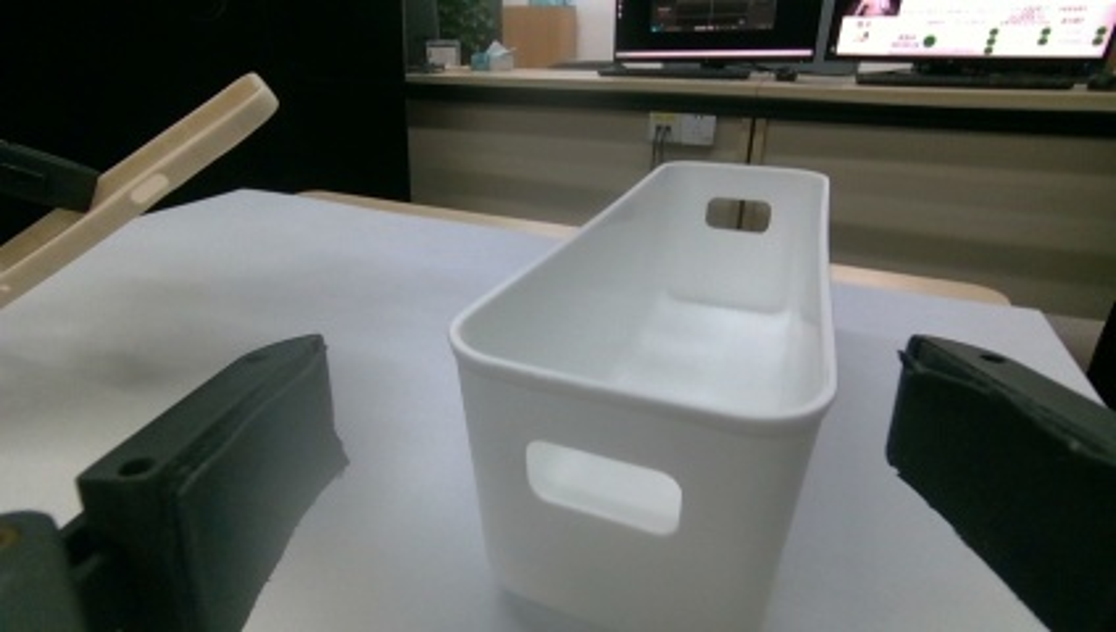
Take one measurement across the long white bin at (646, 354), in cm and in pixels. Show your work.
Actual size ≈ 9.1 cm
Opposite edges: (467, 407), (832, 391)
Size in pixels = √((832 − 467)² + (407 − 391)²) = 365 px
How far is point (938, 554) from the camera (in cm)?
21.2
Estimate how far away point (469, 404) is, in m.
0.156
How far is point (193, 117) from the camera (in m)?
0.325
